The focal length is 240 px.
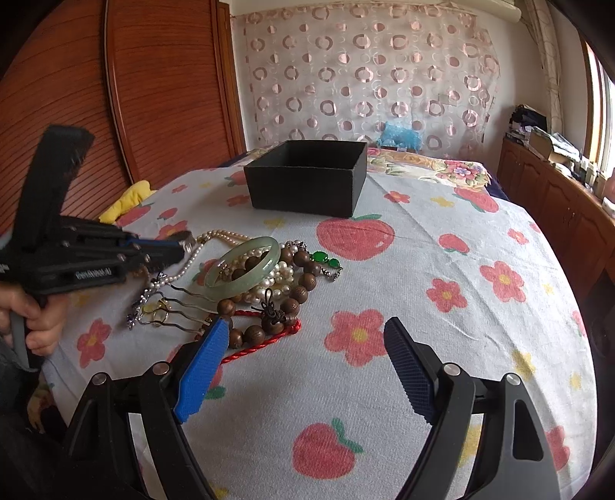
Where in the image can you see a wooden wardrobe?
(115,96)

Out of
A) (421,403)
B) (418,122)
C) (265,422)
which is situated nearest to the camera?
(421,403)

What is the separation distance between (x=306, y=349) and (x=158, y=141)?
109.8 centimetres

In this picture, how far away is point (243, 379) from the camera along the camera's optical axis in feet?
0.435

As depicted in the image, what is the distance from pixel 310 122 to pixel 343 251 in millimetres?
2136

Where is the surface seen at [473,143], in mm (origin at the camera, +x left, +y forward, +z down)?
(-1455, 1494, -1003)

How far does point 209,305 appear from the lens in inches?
7.11

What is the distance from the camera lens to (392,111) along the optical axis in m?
1.666

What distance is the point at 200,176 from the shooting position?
0.438 meters

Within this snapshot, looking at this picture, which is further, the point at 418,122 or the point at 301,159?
the point at 418,122

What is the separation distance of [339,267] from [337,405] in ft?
0.374

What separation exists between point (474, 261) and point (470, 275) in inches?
0.92

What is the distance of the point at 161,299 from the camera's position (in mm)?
178

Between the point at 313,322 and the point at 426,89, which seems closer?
the point at 313,322

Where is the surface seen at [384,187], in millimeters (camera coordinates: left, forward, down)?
(-111, 315, -101)

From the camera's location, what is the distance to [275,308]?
170mm

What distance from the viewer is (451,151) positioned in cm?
162.9

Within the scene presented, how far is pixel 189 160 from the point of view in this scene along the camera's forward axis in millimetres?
1023
